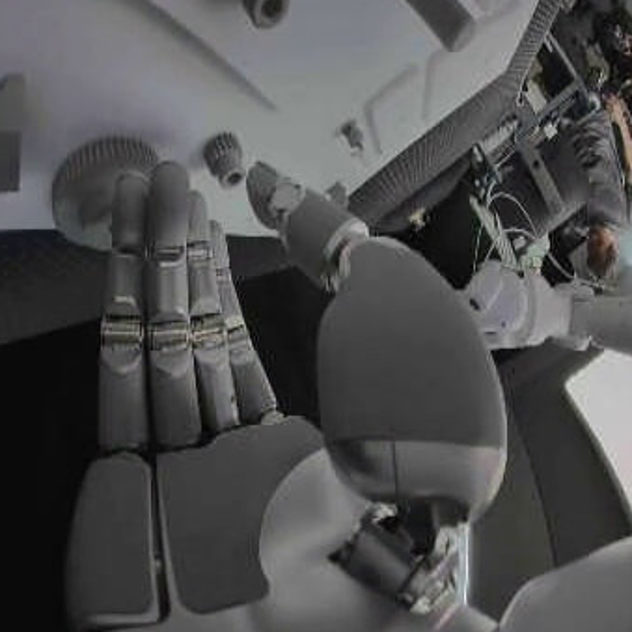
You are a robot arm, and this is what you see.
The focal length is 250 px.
(1) How far away from the viewer does the toothed gear at <86, 172> sit? A rough figure will do. Say it as you would aloud.
Solution: Three inches
(2) How far away from the viewer does the smaller gear at <226, 155> sit? A rough figure will do. Say it as you would aloud.
Solution: Five inches
(3) How far away from the viewer does the point at <157, 114> sit? A rough figure will do. Say it as you would aloud.
Solution: Three inches
(4) How far away from the viewer does the point at <206, 71> sit? A rough figure will do. Say it as you would aloud.
Solution: Three inches
